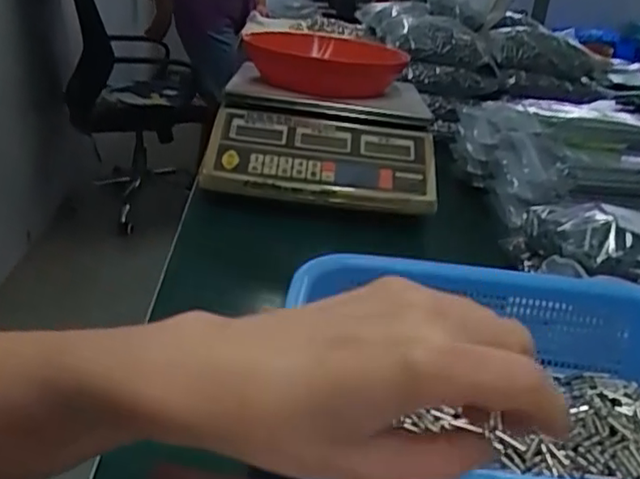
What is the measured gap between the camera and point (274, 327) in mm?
198

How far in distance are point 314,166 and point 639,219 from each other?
322 mm

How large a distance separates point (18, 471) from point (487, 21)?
1040 mm

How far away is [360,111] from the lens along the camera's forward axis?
730 millimetres

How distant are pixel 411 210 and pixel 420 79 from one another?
36.1 cm

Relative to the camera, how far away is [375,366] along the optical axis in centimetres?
18.2

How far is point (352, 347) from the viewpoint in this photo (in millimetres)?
185

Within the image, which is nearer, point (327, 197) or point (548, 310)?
point (548, 310)

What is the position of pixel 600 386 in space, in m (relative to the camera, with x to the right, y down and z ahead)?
(0.203, 0.106, 0.448)

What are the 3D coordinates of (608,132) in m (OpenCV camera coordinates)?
(0.326, -0.121, 0.698)

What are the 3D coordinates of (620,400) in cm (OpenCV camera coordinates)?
(20.7, 11.1, 42.6)

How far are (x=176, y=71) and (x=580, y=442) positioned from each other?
1.92 m

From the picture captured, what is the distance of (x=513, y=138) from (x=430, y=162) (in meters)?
0.10

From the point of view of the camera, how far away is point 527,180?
64.4cm

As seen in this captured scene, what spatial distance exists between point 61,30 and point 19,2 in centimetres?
13.6

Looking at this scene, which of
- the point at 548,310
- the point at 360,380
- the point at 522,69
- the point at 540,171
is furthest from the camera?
the point at 522,69

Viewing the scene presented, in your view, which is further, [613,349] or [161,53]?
[161,53]

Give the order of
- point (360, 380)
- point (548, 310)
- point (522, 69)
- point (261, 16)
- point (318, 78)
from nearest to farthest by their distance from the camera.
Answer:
point (360, 380) < point (548, 310) < point (318, 78) < point (522, 69) < point (261, 16)

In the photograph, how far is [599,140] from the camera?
699mm

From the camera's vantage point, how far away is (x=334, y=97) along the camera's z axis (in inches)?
28.96

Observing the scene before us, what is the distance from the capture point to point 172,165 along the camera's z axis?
2.44 meters

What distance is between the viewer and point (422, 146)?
0.71 meters

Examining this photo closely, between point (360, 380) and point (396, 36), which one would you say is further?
point (396, 36)
